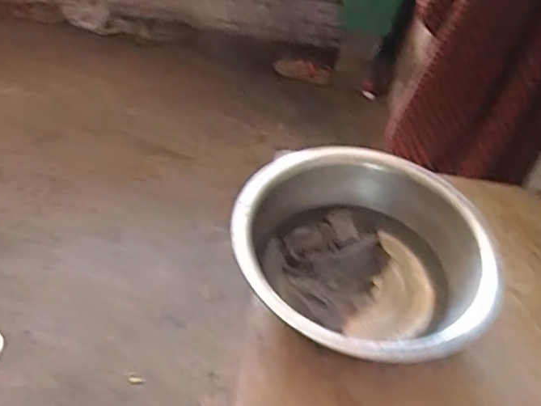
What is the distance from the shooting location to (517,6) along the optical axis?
2.438 ft

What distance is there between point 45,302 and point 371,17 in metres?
1.564

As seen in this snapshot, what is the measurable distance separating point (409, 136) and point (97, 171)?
4.207 ft

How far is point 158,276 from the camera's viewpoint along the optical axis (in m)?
1.614

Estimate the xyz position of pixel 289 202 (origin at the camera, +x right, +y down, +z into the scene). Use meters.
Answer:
(0.023, -0.001, 0.666)

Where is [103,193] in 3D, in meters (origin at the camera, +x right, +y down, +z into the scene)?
(-0.556, -0.031, 1.828)

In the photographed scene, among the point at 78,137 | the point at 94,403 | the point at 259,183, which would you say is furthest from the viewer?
the point at 78,137

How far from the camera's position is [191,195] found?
185.8 cm

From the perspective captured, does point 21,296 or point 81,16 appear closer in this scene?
point 21,296

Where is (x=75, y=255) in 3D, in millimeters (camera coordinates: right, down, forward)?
(-581, 158, 1632)

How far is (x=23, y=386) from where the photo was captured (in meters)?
1.319

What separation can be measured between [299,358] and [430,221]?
0.245 meters

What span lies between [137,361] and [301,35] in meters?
1.556

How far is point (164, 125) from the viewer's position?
2123mm

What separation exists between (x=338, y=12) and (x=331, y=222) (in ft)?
5.663

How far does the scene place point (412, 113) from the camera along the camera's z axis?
91.3 cm

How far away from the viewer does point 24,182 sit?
1.772 m

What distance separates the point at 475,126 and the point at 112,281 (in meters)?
1.120

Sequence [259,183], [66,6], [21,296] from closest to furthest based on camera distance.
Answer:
[259,183] → [21,296] → [66,6]

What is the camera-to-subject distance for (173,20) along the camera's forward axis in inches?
101.32

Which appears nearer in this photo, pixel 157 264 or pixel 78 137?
pixel 157 264

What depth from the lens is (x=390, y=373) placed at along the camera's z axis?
0.575 meters
